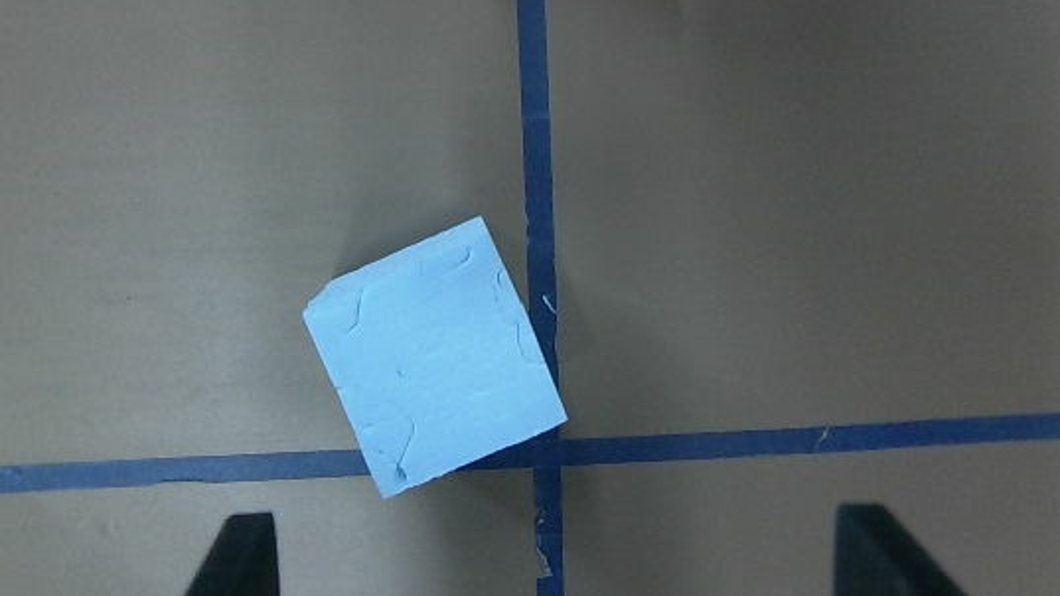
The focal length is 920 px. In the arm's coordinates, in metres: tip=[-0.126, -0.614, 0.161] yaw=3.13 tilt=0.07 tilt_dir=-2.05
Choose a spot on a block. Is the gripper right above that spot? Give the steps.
Block: at (437, 356)
Spot straight below the gripper: (512, 380)
Gap right in the picture ≈ -0.022 m
Gap up in the picture ≈ 0.008 m
Picture right, in the arm's axes = (cos(yaw), sin(yaw)) = (cos(3.13), sin(3.13)) = (-1.000, 0.012)
Picture up, in the arm's axes = (-sin(yaw), cos(yaw)) = (-0.012, -1.000)
Move = gap right × picture right + gap up × picture up = -0.022 × (-1.000, 0.012) + 0.008 × (-0.012, -1.000) = (0.022, -0.008) m
New position = tip + move = (-0.126, -0.614) + (0.022, -0.008) = (-0.104, -0.622) m
Distance to move = √(0.022² + (-0.008)²) = 0.023 m
Lined up (within 0.02 m)? 0.023 ≥ 0.02, so no
